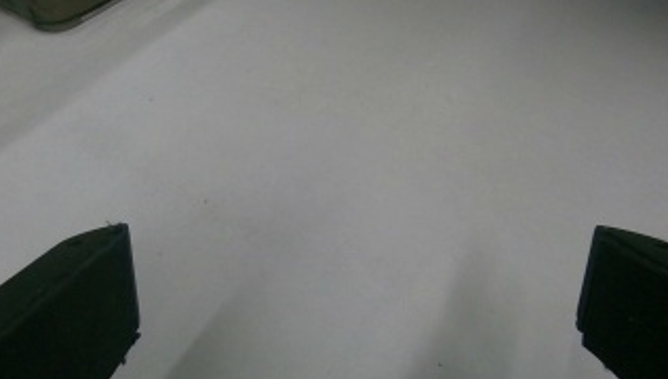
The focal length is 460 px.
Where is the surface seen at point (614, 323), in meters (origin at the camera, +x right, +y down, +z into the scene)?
(0.045, 0.022, 0.075)

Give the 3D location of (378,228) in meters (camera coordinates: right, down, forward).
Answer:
(0.014, 0.012, 0.143)

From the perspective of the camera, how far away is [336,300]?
125 mm

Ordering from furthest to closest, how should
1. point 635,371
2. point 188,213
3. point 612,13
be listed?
point 612,13, point 188,213, point 635,371

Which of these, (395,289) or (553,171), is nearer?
(395,289)

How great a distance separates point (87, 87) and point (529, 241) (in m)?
0.16

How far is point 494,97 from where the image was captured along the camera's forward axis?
0.635ft

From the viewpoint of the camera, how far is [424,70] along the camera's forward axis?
0.20 metres

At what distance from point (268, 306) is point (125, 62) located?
0.12m

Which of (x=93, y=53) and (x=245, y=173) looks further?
(x=93, y=53)

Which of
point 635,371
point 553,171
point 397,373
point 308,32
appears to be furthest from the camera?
point 308,32

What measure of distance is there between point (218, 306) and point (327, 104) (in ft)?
0.29

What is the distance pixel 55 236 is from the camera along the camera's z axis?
124 millimetres

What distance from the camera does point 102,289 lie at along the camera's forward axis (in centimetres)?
7.1

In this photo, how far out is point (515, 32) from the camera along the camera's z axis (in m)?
0.23

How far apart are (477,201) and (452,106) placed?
0.156 feet

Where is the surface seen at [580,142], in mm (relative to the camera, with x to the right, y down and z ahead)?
(97, -18, 184)

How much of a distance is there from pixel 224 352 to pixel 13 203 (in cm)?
7.7

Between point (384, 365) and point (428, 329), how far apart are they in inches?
0.66

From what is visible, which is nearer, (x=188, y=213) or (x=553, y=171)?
(x=188, y=213)

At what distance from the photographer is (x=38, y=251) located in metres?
0.12

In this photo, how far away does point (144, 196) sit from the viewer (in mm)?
137

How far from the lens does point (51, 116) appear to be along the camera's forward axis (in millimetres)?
151
